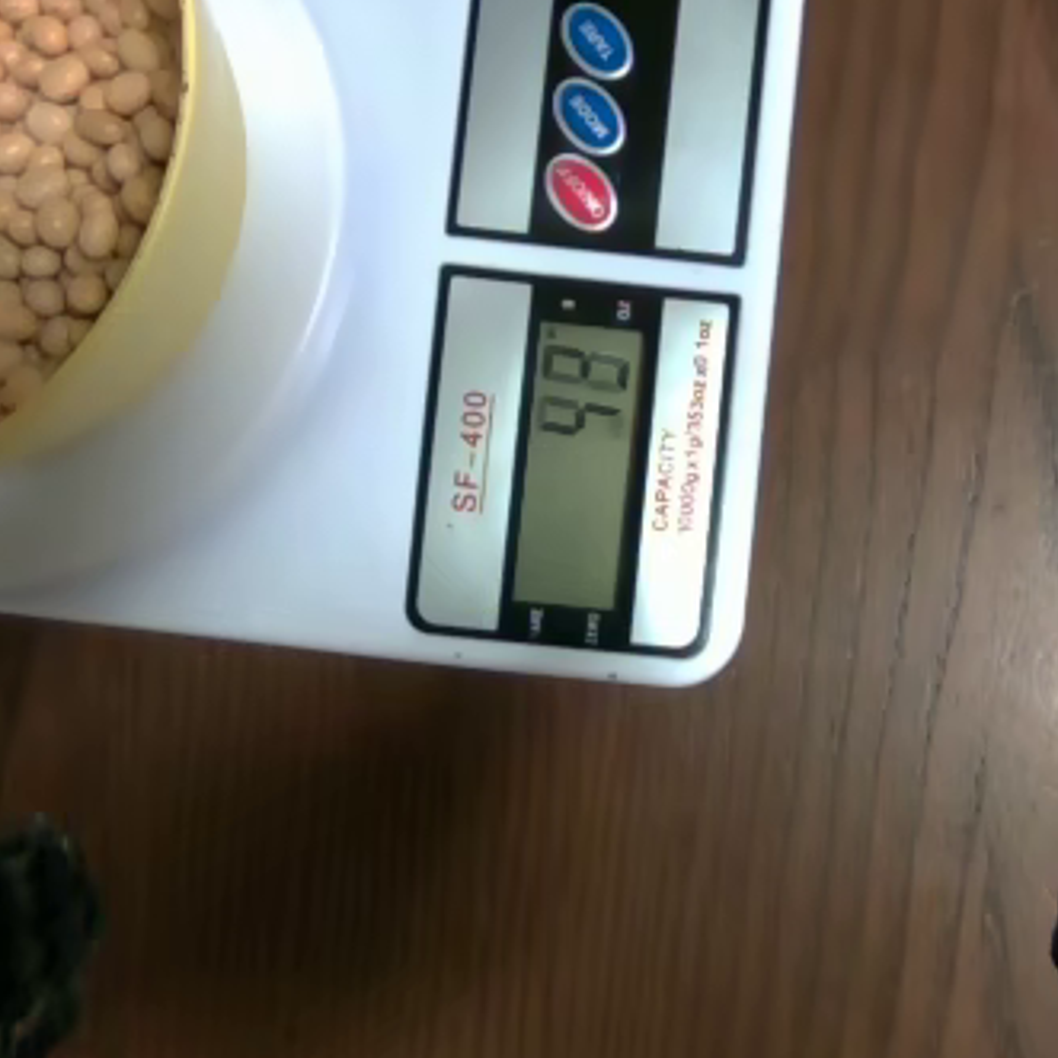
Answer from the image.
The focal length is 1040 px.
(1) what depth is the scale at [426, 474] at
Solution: The z-distance from the camera to the scale at [426, 474] is 19.5 cm.
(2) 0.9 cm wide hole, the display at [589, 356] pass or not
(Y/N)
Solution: N
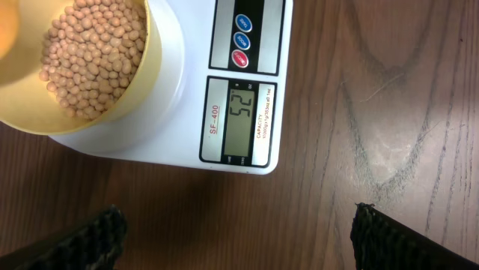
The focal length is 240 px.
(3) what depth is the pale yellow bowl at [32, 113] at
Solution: The z-distance from the camera to the pale yellow bowl at [32, 113] is 15.6 cm.
